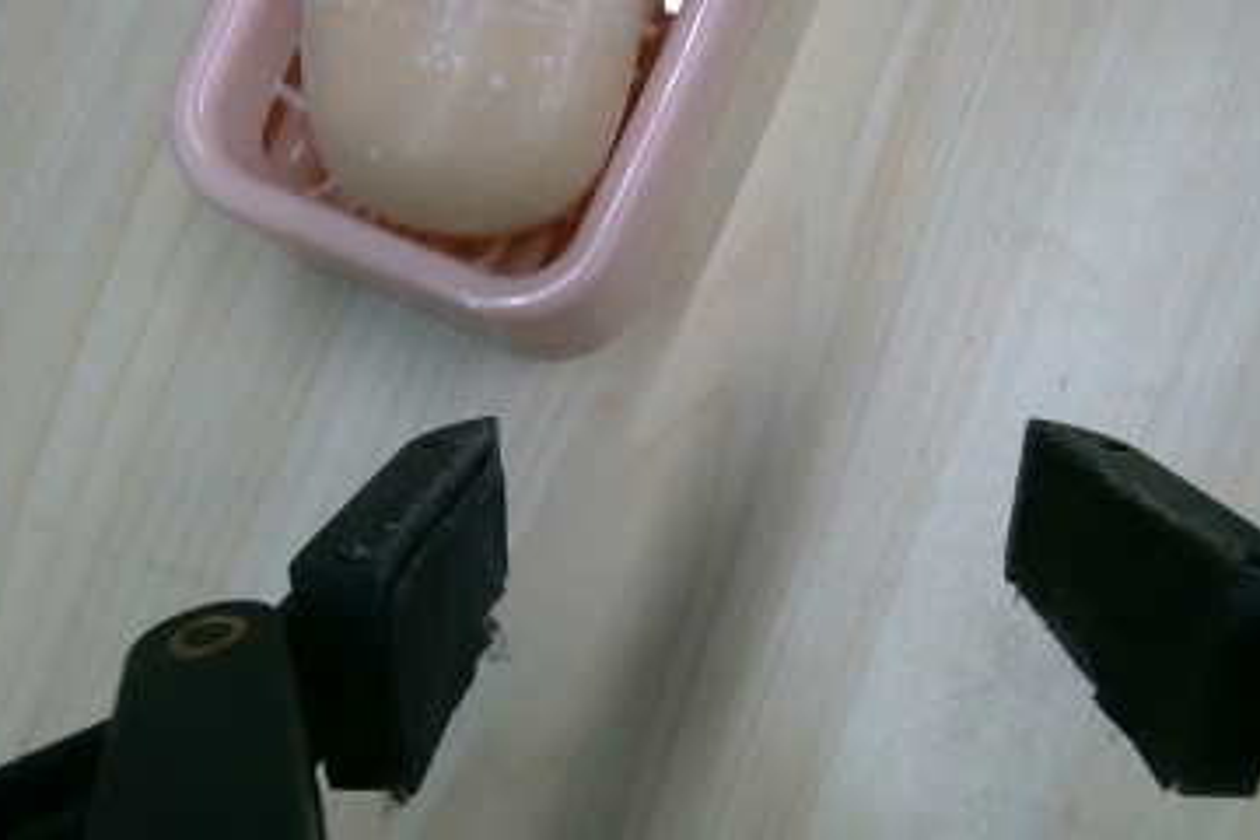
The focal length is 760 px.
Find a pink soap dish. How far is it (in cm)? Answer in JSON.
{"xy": [547, 302], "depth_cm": 12.9}
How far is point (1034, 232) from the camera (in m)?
0.161
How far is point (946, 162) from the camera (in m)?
0.162
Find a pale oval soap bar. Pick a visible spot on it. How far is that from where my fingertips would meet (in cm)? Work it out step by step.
Where the fingertips would meet: at (758, 470), depth ≈ 11.4 cm
Pale oval soap bar: at (467, 96), depth ≈ 12.0 cm
Ahead = object depth - fingertip depth = 12.0 - 11.4 = 0.6 cm
Right of the fingertips ≈ -4.5 cm
Down from the fingertips ≈ -5.9 cm
Straight-line distance = √(ahead² + right² + down²) = √(0.6² + (-4.5)² + (-5.9)²) = 7.4 cm
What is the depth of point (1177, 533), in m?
0.072
